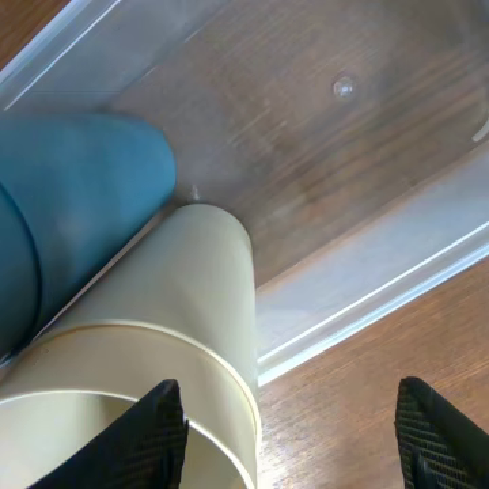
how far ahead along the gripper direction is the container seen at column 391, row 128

Looks like 21.1 cm.

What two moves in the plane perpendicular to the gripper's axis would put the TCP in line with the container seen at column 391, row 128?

Jog 6.2 cm to the right and 1.6 cm up.

